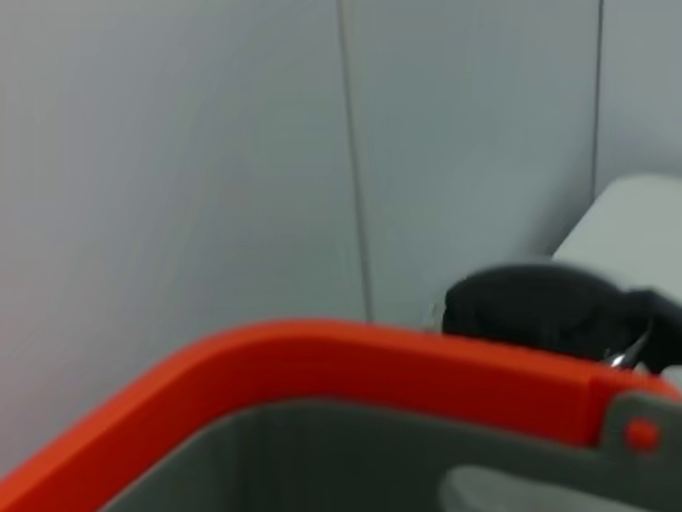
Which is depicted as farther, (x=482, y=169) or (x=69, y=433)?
(x=482, y=169)

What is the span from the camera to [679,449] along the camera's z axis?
0.274 m

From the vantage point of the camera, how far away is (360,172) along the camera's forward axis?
0.466 metres

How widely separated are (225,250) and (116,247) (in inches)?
2.33

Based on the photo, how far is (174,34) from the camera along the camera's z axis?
13.39 inches

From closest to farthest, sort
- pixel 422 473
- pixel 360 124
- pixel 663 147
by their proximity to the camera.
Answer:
1. pixel 422 473
2. pixel 360 124
3. pixel 663 147

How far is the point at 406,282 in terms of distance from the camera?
526 millimetres

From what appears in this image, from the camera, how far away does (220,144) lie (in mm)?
371

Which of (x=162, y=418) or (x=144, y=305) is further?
(x=144, y=305)

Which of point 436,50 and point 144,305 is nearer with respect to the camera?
point 144,305

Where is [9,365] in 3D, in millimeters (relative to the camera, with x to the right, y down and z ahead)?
(-92, 31, 299)

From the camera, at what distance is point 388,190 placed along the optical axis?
49.2cm

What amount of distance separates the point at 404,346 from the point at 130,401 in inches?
3.02

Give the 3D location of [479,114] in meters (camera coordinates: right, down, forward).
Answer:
(0.073, -0.075, 0.578)

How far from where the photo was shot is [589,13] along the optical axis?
28.70 inches

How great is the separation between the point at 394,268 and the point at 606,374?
235 mm

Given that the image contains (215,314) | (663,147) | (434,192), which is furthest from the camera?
(663,147)

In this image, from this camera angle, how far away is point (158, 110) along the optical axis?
339mm

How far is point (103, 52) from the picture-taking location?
12.31 inches

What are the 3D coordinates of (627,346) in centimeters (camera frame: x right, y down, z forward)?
(11.1, 3.5, 42.0)

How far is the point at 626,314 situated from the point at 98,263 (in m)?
0.215

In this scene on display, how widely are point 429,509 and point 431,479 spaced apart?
0.46 inches

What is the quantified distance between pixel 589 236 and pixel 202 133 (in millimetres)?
407
